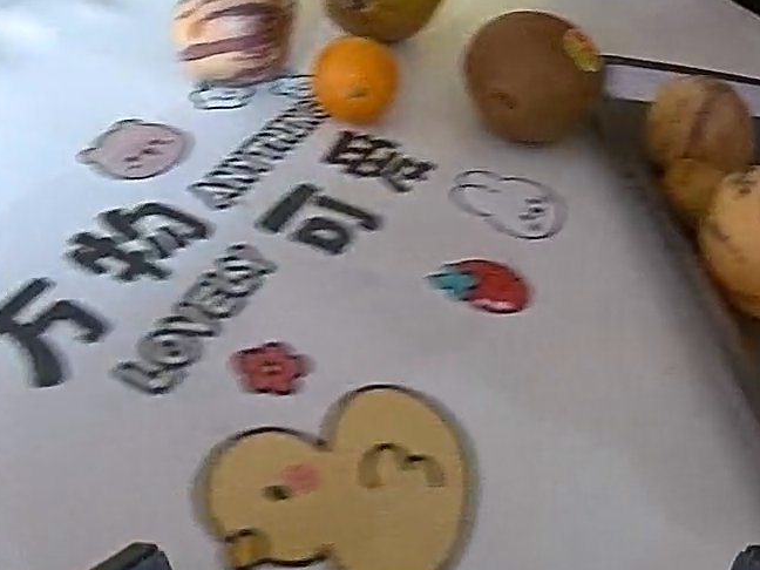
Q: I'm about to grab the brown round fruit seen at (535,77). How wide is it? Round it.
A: Approximately 5 centimetres.
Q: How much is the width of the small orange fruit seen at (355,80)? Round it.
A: Maybe 3 centimetres.
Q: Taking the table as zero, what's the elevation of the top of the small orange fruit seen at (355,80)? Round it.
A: Its top is 3 centimetres up.
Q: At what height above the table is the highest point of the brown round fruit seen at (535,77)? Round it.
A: It reaches 5 centimetres.
